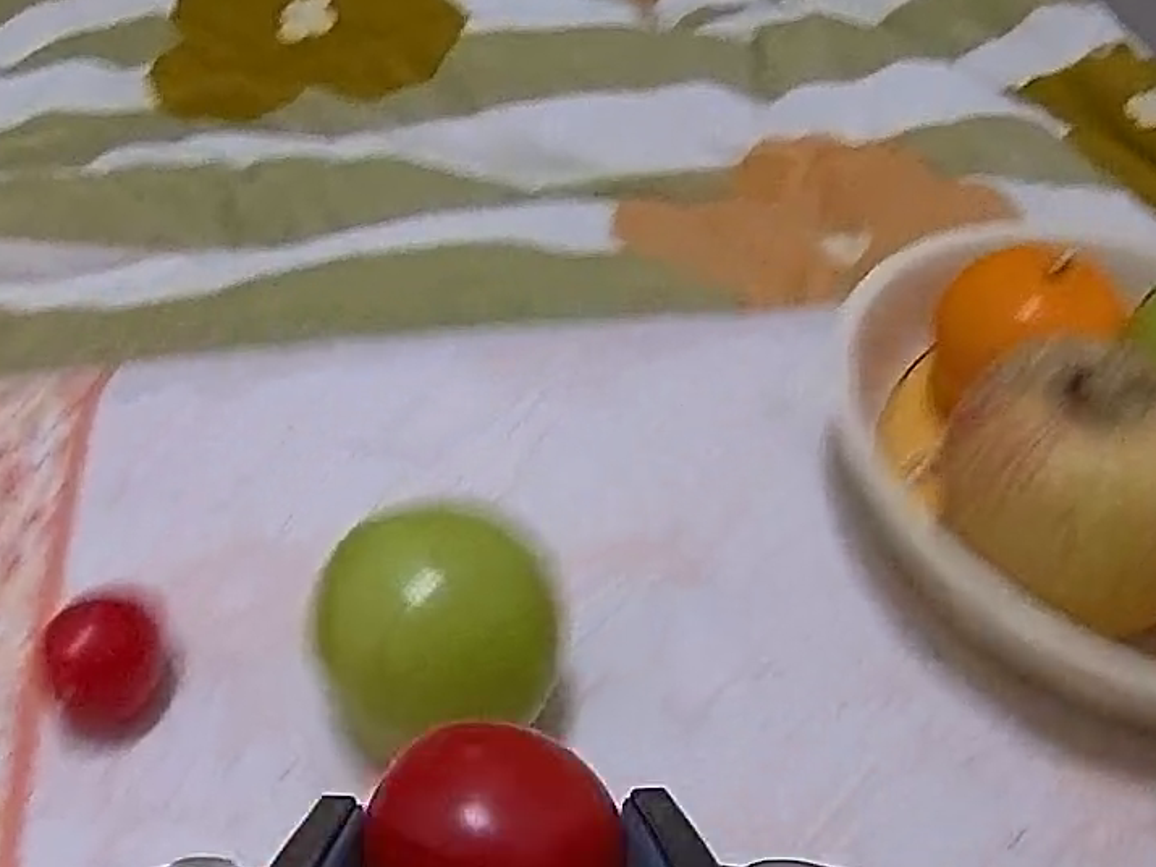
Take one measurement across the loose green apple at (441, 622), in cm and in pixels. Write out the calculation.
True span ≈ 5.2 cm
Endpoints: (315, 657), (557, 590)
Span in pixels = √((557 − 315)² + (657 − 590)²) = 251 px
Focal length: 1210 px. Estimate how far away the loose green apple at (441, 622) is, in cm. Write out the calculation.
Distance = focal length × true span / span in pixels = 1210 × 5.2 / 251 = 25.1 cm
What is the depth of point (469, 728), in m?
0.150
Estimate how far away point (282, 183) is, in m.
0.782
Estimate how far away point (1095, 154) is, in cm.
81.8
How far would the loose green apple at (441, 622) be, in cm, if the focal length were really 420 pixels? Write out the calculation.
Distance = focal length × true span / span in pixels = 420 × 5.2 / 251 = 8.7 cm
